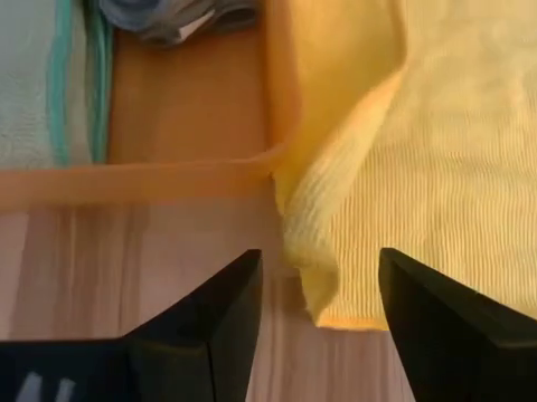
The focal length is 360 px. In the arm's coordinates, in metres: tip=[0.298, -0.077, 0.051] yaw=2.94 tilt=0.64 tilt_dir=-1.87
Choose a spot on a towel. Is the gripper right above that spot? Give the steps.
Towel: at (464, 162)
Where the gripper would land: (303, 277)
Offset right in the picture ≈ 0.086 m
Offset up in the picture ≈ 0.060 m
Picture right, in the arm's axes = (cos(yaw), sin(yaw)) = (cos(2.94), sin(2.94)) = (-0.980, 0.200)
Picture up, in the arm's axes = (-sin(yaw), cos(yaw)) = (-0.200, -0.980)
Move = offset right × picture right + offset up × picture up = 0.086 × (-0.980, 0.200) + 0.060 × (-0.200, -0.980) = (-0.096, -0.042) m
New position = tip + move = (0.298, -0.077) + (-0.096, -0.042) = (0.202, -0.119) m
Length of the move = √((-0.096)² + (-0.042)²) = 0.105 m
Lined up (within 0.02 m)? 0.105 ≥ 0.02, so no
